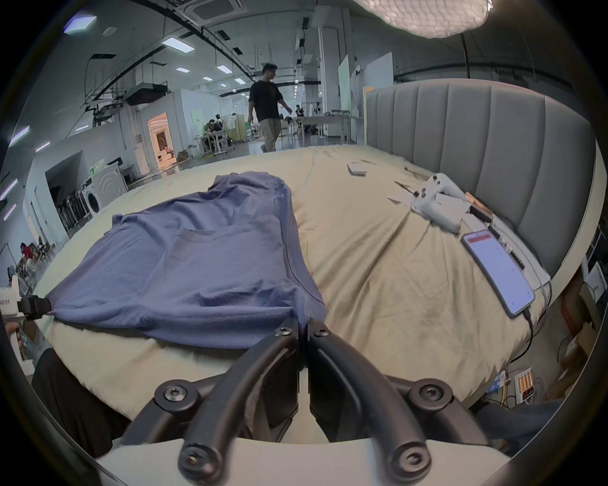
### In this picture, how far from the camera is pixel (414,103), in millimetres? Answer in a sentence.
Pixel (414,103) sits 443 millimetres from the camera.

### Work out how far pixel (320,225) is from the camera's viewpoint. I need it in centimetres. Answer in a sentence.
Pixel (320,225) lies at roughly 28.5 centimetres from the camera.

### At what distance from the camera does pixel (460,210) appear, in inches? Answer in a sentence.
The depth of pixel (460,210) is 11.0 inches.

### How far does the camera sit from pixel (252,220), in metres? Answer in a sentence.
The camera sees pixel (252,220) at a depth of 0.277 metres.

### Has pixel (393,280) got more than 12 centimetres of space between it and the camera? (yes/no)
Yes.

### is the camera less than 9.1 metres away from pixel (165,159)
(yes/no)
Yes.

